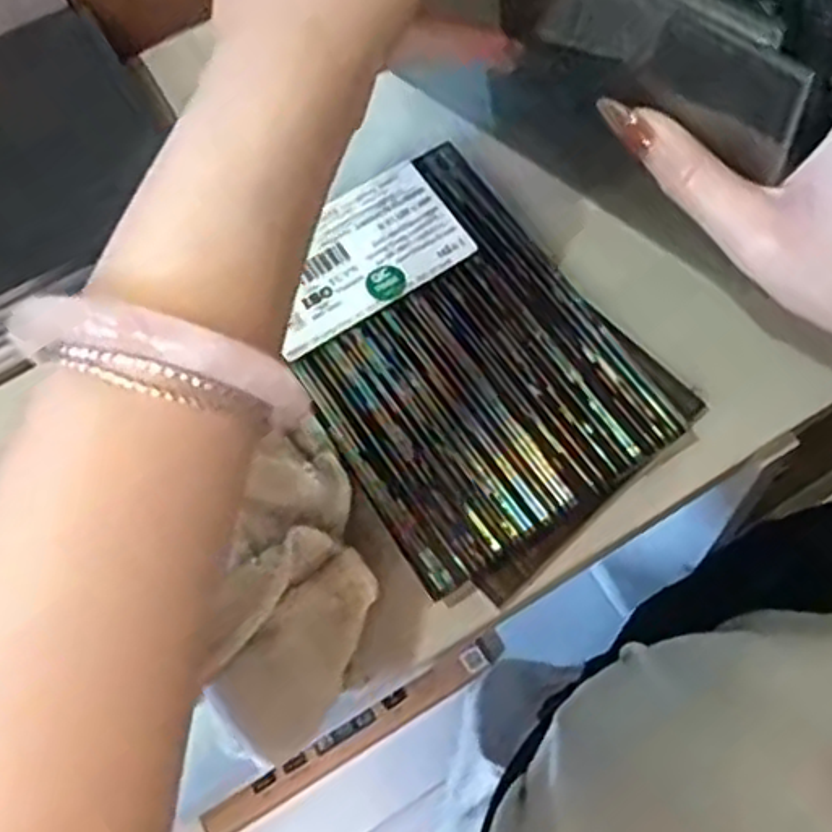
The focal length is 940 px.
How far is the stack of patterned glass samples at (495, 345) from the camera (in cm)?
33.0
